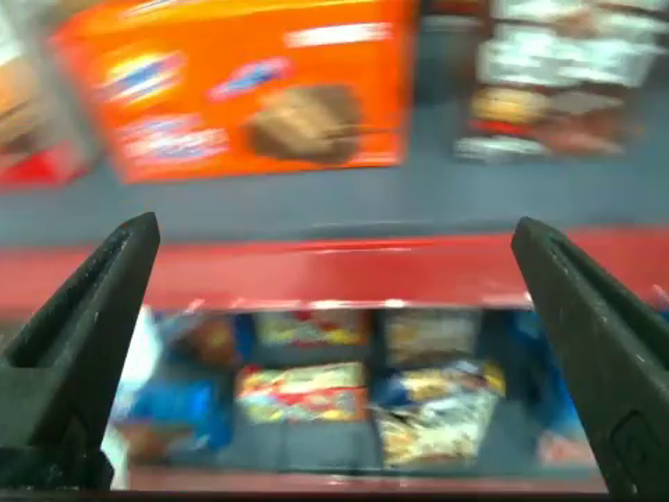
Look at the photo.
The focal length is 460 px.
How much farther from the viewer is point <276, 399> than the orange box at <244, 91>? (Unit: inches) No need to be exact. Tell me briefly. Just about 11 inches.
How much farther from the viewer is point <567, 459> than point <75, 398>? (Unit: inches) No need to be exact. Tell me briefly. Just about 18 inches.
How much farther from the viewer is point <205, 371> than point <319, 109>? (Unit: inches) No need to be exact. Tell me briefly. Just about 13 inches.
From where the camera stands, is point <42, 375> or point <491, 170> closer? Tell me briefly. I'd say point <42, 375>.
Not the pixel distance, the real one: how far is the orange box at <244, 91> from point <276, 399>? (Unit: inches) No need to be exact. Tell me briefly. The distance is about 15 inches.
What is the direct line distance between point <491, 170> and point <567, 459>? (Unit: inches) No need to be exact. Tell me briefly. Best guess: 16 inches.
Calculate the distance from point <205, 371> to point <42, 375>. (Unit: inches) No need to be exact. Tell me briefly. Around 21 inches.
